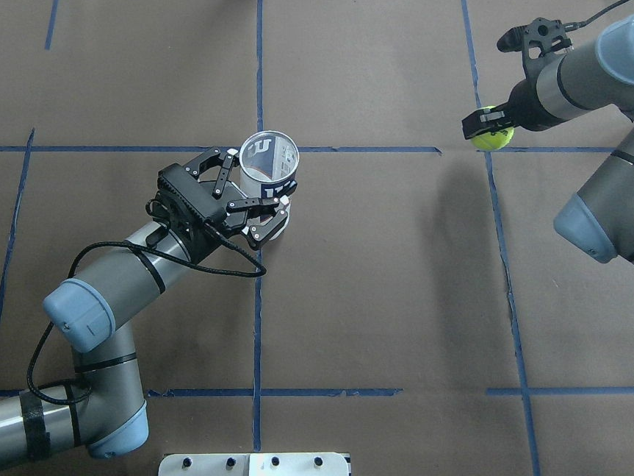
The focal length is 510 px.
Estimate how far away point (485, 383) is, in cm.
76.3
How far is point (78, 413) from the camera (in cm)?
58.8
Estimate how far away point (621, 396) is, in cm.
75.9
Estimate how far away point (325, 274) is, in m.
0.819
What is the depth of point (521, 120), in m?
0.678
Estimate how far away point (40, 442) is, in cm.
56.8
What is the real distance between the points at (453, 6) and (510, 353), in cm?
66.6
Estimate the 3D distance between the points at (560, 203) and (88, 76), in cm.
85.8
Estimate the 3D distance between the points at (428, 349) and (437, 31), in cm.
59.8
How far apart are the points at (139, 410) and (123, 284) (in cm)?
18.5
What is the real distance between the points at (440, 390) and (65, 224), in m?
0.644
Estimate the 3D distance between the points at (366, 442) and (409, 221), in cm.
34.9
